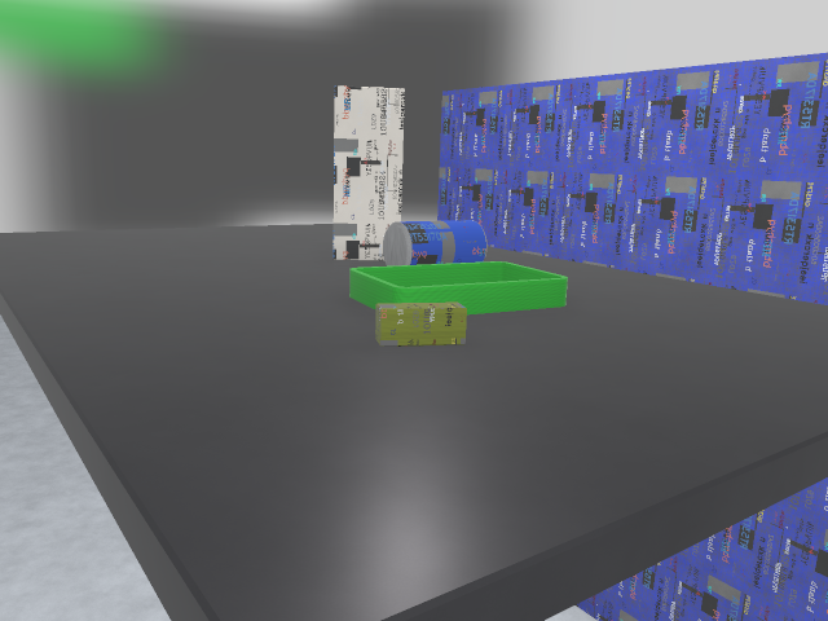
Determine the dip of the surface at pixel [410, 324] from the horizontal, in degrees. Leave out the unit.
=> 90
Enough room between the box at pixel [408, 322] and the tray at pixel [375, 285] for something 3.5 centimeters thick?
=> Yes
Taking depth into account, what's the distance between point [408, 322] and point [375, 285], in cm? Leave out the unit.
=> 13.3
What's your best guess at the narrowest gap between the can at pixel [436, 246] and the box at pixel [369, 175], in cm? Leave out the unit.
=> 7.1
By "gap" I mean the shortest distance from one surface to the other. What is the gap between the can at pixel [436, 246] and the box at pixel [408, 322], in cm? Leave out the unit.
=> 27.8
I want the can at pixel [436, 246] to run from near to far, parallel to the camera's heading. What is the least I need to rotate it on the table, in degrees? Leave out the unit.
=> 57
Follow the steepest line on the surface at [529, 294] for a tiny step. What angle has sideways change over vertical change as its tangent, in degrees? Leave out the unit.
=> 0
